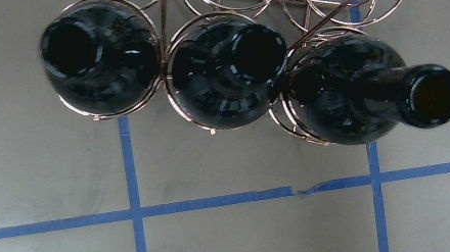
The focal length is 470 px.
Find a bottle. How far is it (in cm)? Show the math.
Location: (350, 88)
Endpoints: (358, 34), (382, 135)
Apparent size = sqrt((382 - 358)**2 + (135 - 34)**2) = 104 px
Physical size ~ 6.4 cm
Distance = focal length * physical size / apparent size = 470 * 6.4 / 104 = 28.9 cm
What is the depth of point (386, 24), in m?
0.460
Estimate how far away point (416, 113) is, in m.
0.210
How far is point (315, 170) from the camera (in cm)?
46.3
